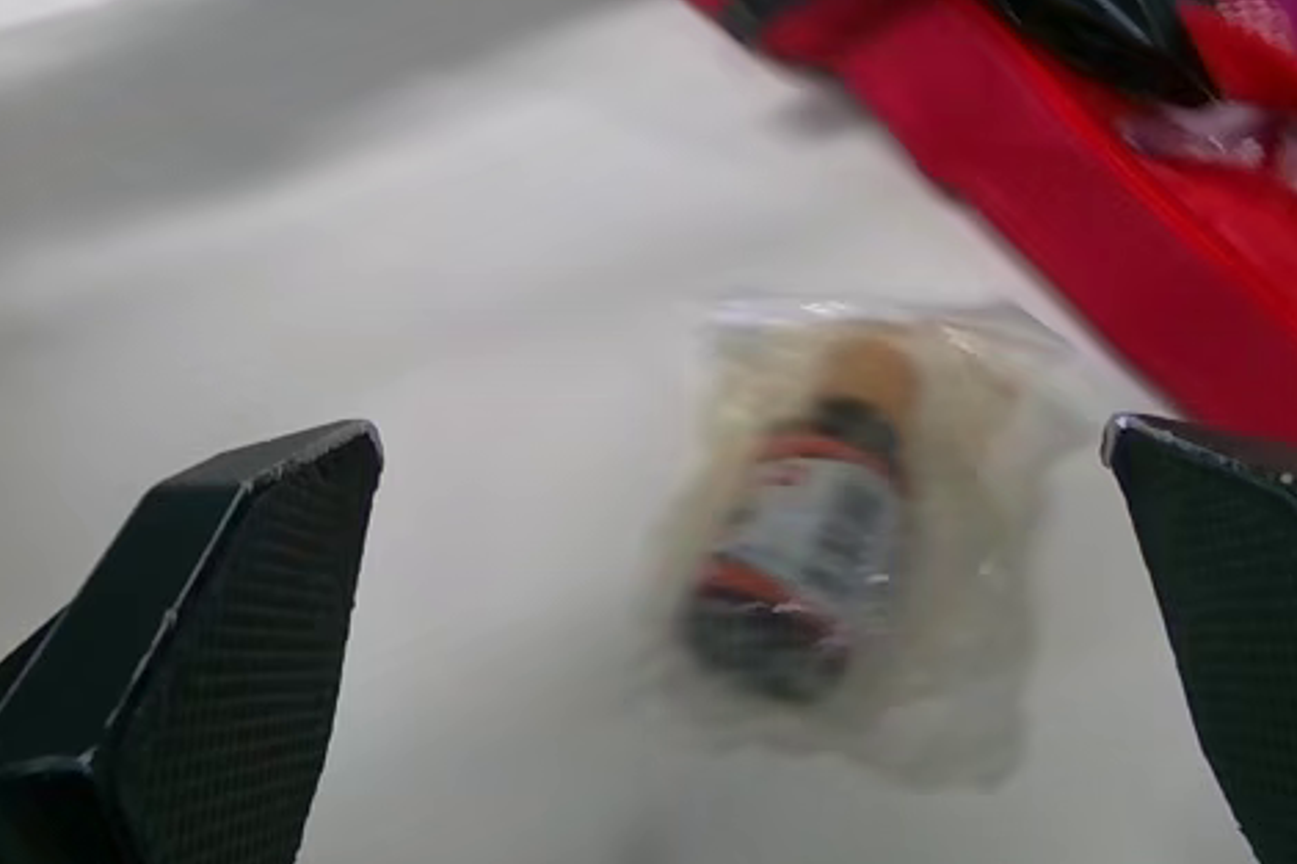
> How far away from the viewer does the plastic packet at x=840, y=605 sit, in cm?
~16.5 cm
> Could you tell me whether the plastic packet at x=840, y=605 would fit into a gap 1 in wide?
No
